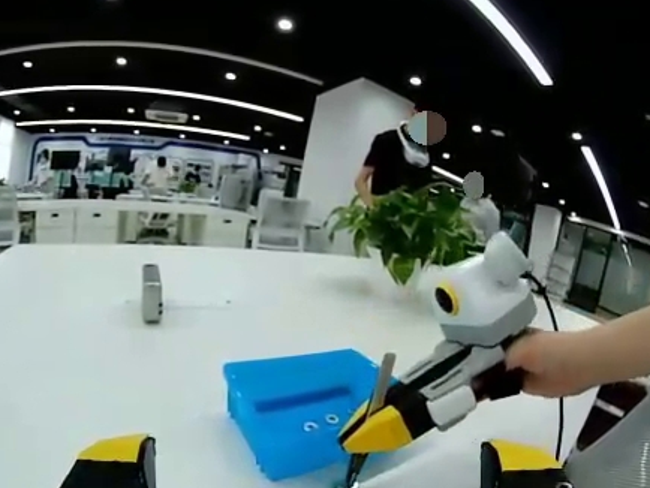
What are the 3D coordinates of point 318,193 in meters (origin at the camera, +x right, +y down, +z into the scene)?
(-0.074, -0.570, 3.556)

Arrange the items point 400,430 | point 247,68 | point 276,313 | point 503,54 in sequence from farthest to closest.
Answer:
1. point 247,68
2. point 503,54
3. point 276,313
4. point 400,430

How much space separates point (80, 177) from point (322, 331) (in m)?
5.486

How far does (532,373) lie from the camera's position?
0.196m

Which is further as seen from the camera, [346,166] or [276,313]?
[346,166]

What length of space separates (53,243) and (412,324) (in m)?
2.653

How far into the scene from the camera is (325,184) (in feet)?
11.308

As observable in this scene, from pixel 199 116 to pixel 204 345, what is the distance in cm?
525.1

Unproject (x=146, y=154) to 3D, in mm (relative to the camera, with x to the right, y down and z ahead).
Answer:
(-2924, -1578, 4504)

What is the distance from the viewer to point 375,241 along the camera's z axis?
2.598 ft

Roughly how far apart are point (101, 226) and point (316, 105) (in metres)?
2.910

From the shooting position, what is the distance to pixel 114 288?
0.537 meters

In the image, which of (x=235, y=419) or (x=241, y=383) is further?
(x=241, y=383)

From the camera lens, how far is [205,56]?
10.247ft

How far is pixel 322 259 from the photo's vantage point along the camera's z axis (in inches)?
48.36

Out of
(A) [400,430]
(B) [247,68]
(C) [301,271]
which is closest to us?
(A) [400,430]

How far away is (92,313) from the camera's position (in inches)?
16.12

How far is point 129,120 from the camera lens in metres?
4.339

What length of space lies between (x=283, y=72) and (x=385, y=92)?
4.126 ft

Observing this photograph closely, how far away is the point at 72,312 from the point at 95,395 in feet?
0.799

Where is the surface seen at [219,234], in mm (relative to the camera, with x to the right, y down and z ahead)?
(-916, -101, 2654)

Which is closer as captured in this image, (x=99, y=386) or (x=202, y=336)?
(x=99, y=386)

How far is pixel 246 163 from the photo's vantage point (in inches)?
198.10
